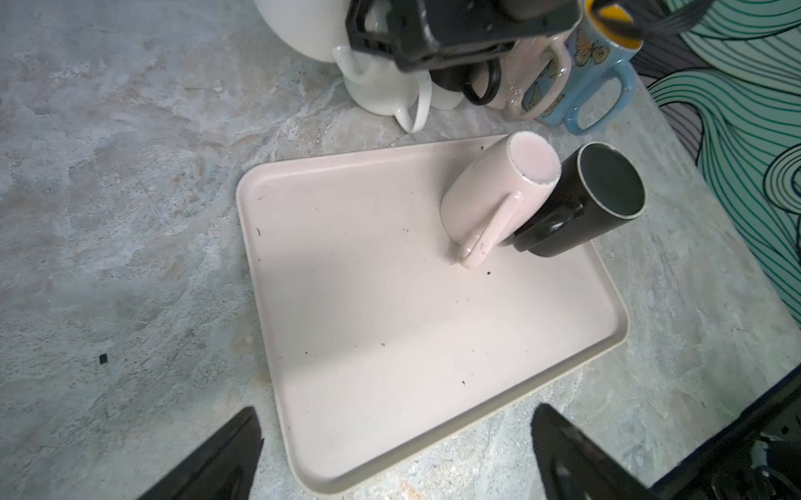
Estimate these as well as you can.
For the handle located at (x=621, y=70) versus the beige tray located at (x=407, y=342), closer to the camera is the beige tray.
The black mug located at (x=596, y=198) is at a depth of 24.7 cm.
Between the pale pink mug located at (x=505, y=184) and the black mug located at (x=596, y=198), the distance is 8.8 cm.
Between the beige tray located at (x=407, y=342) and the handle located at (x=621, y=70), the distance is 37.7 cm.
